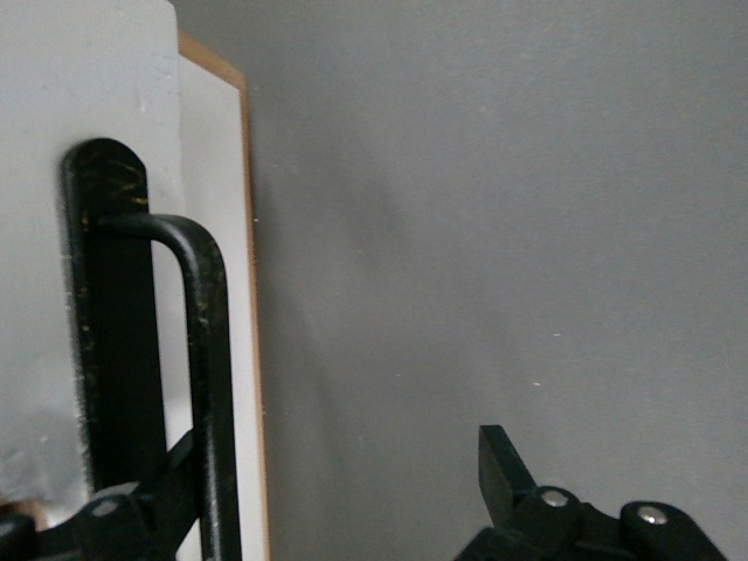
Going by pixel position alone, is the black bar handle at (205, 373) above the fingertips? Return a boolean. true
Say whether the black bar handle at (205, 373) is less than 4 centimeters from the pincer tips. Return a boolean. false
